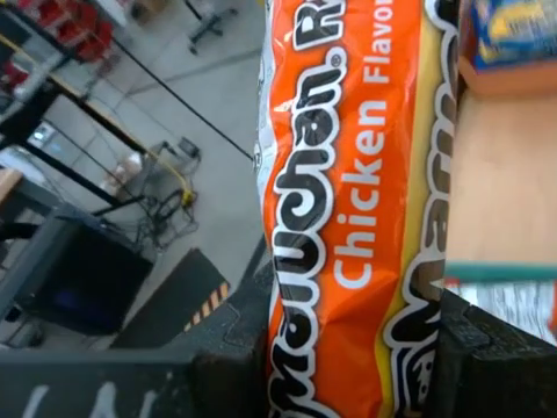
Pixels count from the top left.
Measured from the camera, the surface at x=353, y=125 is 6.4 centimeters away.
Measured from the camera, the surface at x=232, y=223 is 206.2 centimeters away.
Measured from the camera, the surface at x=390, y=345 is 6.1 centimeters away.
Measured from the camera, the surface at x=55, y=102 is 244.0 centimeters away.
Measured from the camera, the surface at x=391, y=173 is 6.2 centimeters away.
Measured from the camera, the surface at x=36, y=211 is 214.6 centimeters away.
